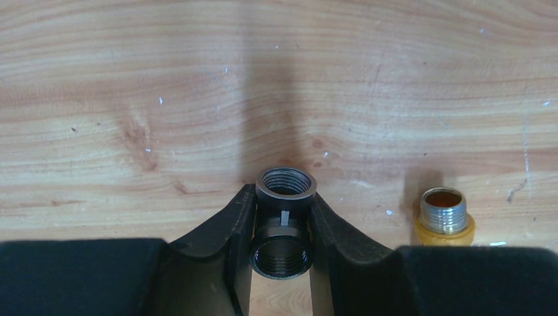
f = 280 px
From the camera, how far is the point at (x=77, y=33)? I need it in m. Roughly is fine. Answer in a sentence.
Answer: In this image, the depth of the point at (x=77, y=33) is roughly 0.13m.
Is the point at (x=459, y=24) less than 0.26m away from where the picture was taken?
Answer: yep
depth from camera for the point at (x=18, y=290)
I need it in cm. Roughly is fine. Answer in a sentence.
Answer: The range from the camera to the point at (x=18, y=290) is 3cm.
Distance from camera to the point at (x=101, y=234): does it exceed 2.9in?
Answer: yep
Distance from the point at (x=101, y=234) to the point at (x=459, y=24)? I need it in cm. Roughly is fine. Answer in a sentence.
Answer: Measured in 3D, the distance from the point at (x=459, y=24) to the point at (x=101, y=234) is 22cm.
